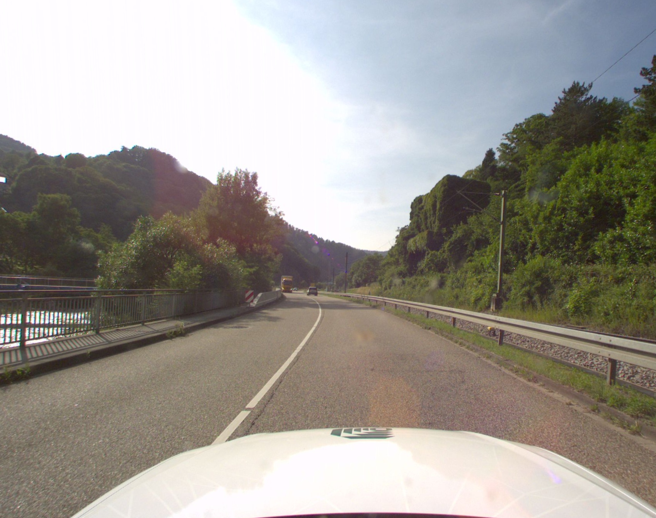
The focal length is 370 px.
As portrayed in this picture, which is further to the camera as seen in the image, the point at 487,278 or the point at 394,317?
the point at 487,278

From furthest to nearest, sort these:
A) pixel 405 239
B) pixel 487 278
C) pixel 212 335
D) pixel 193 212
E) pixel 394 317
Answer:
1. pixel 405 239
2. pixel 193 212
3. pixel 487 278
4. pixel 394 317
5. pixel 212 335

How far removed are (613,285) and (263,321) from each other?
48.7ft

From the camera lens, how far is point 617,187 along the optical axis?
62.3 feet

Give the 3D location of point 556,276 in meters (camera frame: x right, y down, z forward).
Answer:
(11.28, 0.87, 17.63)

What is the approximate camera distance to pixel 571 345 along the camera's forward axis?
582 centimetres

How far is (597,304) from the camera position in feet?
45.9

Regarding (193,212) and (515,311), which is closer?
(515,311)

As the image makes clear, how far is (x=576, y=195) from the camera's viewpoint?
19947mm

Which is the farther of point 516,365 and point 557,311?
point 557,311

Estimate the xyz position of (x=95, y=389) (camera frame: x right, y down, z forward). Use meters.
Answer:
(-3.44, 1.94, 5.76)

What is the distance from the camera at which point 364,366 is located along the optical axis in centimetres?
709

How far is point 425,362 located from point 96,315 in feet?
30.0

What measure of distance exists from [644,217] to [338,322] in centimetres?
1396

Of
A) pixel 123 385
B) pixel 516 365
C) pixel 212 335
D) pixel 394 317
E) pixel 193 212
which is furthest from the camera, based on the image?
pixel 193 212

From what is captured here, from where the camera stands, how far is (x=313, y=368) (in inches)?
277

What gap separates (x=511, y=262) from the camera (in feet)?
87.2

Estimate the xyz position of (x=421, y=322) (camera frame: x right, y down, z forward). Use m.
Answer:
(3.87, 2.58, 14.96)

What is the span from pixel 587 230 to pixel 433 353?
52.7ft

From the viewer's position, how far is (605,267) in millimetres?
14726

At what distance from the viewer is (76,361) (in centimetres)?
788

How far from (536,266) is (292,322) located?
13160 millimetres

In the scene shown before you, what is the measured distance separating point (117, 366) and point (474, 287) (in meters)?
24.8
